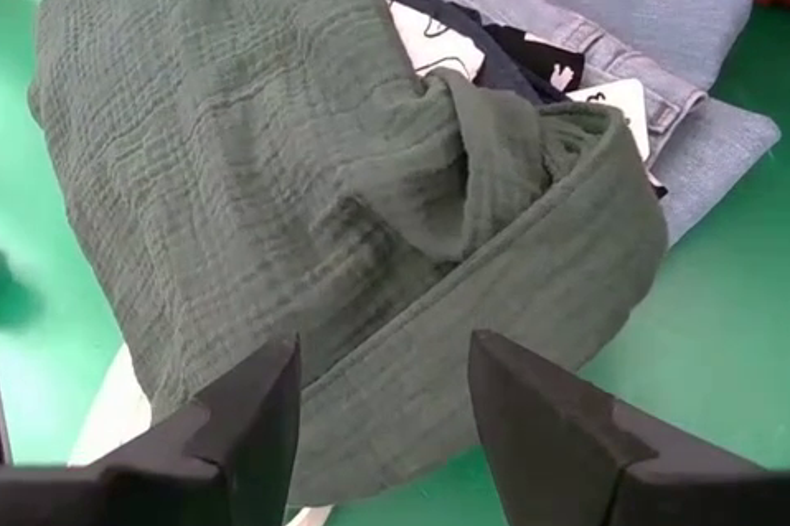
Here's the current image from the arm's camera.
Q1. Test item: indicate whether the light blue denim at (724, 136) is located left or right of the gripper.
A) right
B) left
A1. A) right

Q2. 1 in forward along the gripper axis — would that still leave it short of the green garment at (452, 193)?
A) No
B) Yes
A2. B) Yes

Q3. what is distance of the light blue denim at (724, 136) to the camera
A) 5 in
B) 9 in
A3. B) 9 in

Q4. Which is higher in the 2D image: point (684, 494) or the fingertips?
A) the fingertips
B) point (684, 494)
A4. A) the fingertips

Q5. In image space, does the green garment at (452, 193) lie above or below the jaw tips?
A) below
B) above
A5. B) above

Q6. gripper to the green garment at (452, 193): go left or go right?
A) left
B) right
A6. B) right

